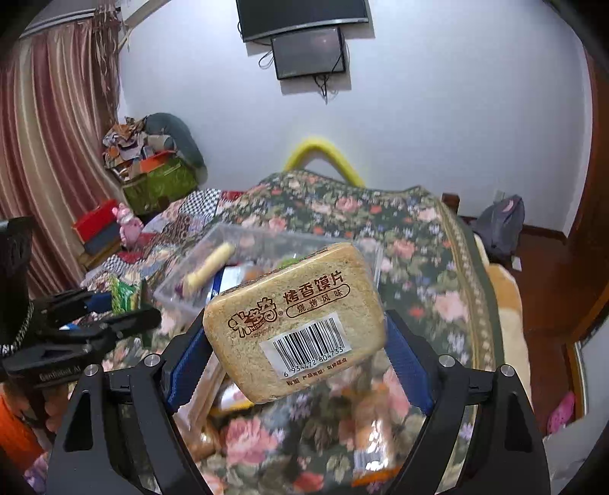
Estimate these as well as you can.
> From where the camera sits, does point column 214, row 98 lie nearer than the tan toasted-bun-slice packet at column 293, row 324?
No.
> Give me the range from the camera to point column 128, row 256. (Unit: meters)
0.849m.
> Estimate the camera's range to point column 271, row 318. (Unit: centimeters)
8.9cm.
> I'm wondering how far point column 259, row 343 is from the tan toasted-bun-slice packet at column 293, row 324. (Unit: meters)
0.016m.
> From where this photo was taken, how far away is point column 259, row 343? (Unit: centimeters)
8.8cm.
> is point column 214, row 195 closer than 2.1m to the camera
Yes.
